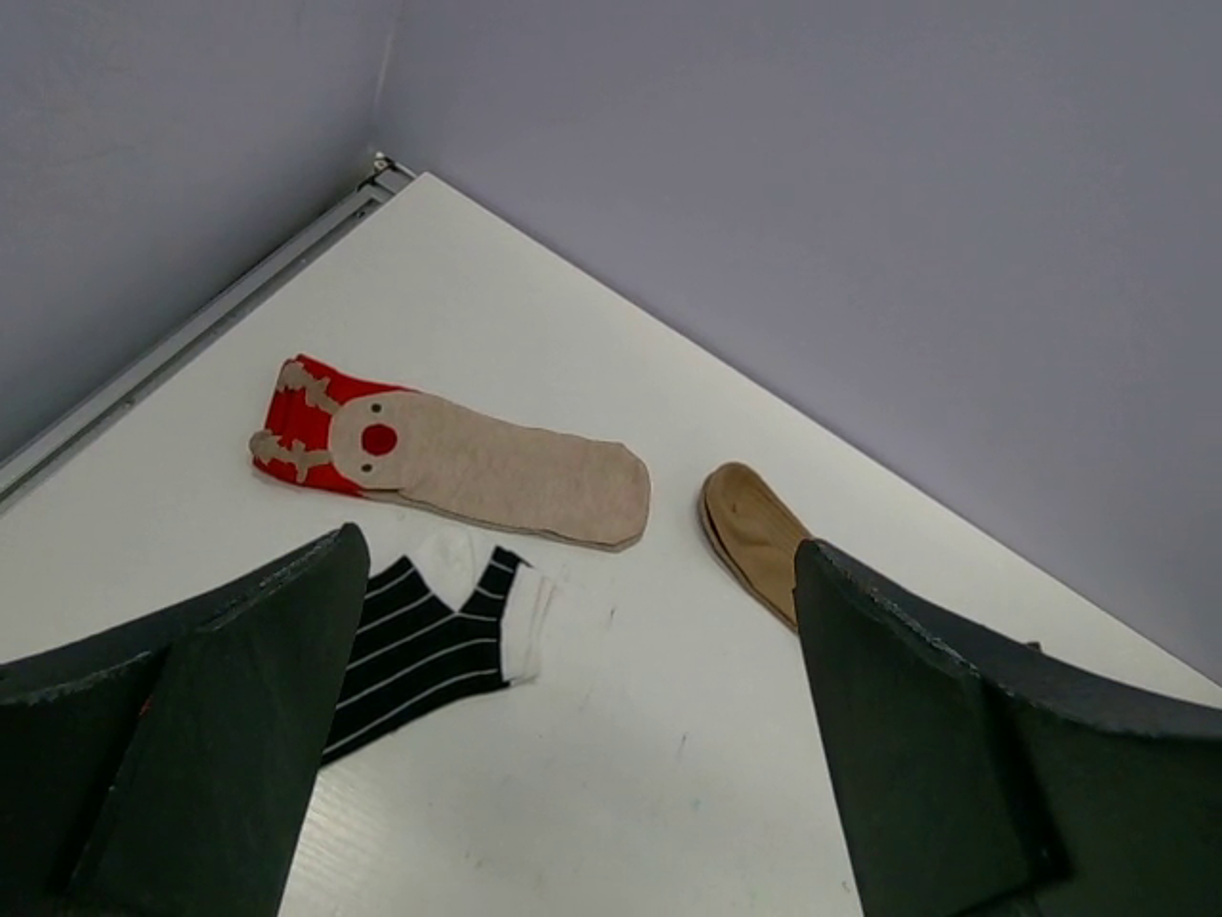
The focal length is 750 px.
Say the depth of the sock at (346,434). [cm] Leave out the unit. 44.6
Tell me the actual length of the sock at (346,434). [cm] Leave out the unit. 24.2
